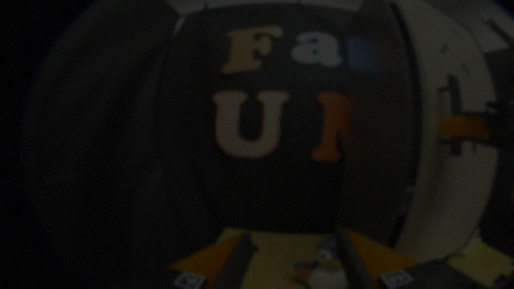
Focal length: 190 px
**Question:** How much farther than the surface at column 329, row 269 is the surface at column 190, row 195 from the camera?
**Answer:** 47.5 centimeters

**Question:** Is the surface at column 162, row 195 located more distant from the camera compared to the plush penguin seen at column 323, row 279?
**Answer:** Yes

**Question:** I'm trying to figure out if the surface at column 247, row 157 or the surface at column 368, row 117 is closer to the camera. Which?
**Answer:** The surface at column 368, row 117

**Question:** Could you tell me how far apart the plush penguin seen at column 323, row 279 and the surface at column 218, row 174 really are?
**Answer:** 63.0 centimeters

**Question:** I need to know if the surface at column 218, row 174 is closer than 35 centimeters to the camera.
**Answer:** No

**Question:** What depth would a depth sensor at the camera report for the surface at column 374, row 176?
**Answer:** 34.2 centimeters

